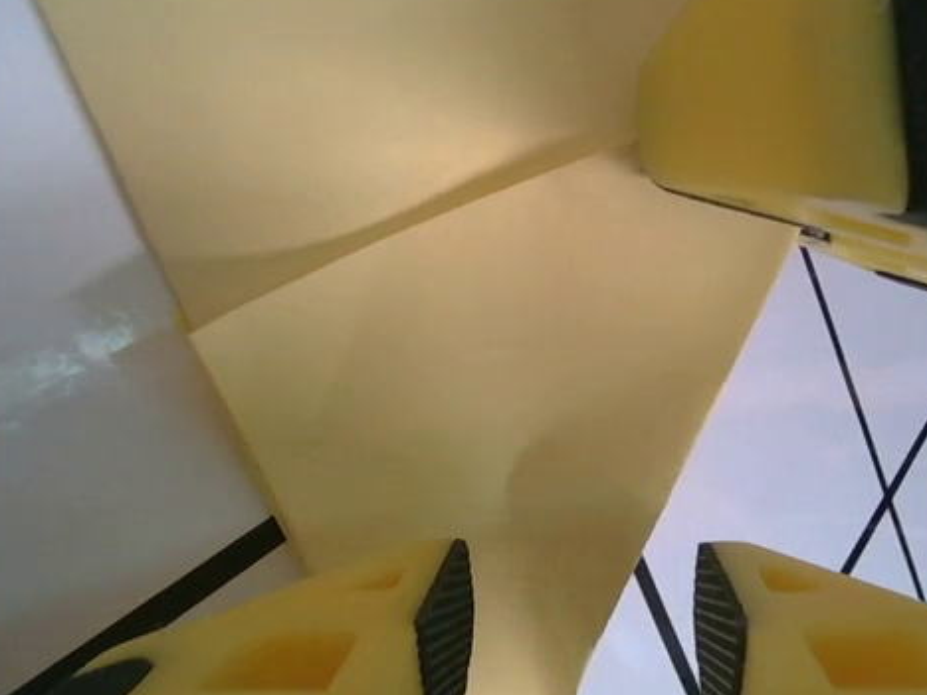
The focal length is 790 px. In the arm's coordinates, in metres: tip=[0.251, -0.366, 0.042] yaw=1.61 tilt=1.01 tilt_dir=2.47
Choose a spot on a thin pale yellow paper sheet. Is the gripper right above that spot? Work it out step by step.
Thin pale yellow paper sheet: at (353, 38)
Spot straight below the gripper: (415, 556)
Gap right in the picture ≈ -0.018 m
Gap up in the picture ≈ 0.079 m
Picture right, in the arm's axes = (cos(yaw), sin(yaw)) = (cos(1.61), sin(1.61)) = (-0.039, 0.999)
Picture up, in the arm's axes = (-sin(yaw), cos(yaw)) = (-0.999, -0.039)
Move = gap right × picture right + gap up × picture up = -0.018 × (-0.039, 0.999) + 0.079 × (-0.999, -0.039) = (-0.078, -0.021) m
Goal = tip + move = (0.251, -0.366) + (-0.078, -0.021) = (0.173, -0.387) m
Distance to move = √((-0.078)² + (-0.021)²) = 0.081 m
Lined up (within 0.02 m)? 0.081 ≥ 0.02, so no
